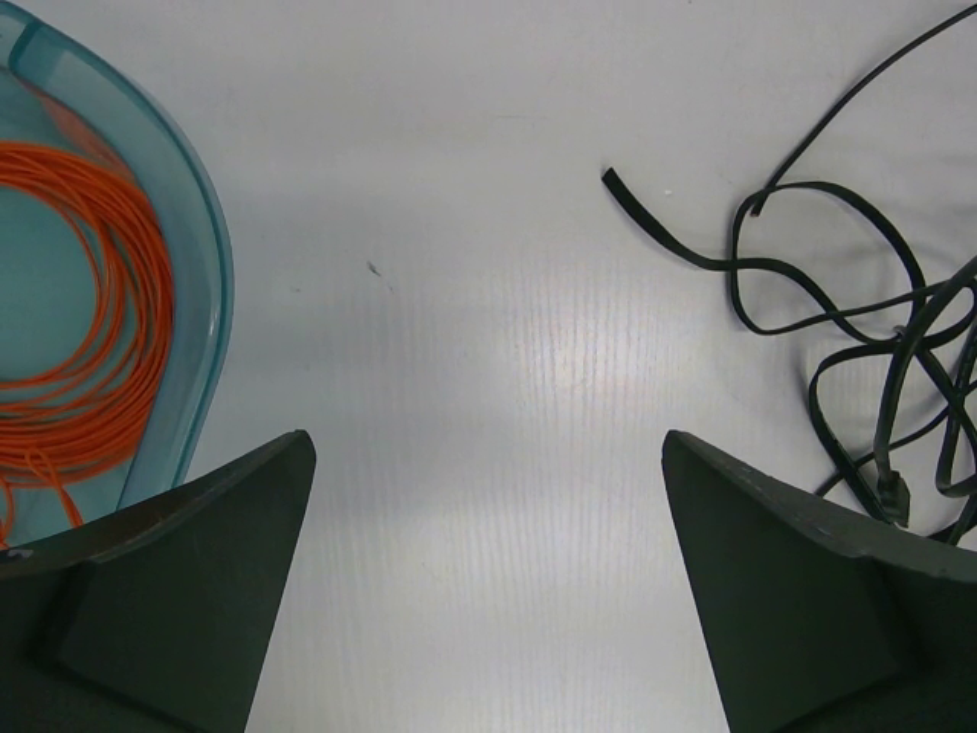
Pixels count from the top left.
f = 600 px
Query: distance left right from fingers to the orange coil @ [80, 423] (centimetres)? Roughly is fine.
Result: 17 centimeters left
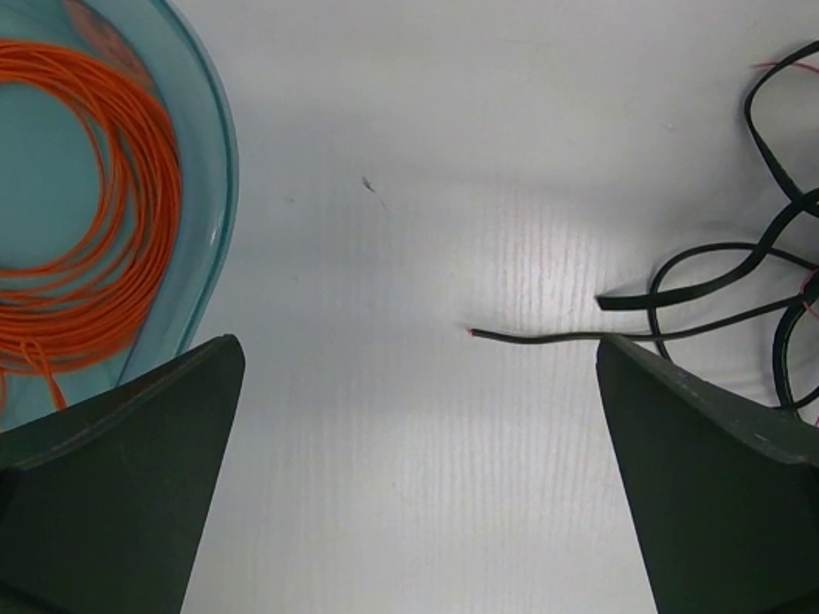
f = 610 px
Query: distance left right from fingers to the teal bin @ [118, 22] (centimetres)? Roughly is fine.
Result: 9 centimeters left
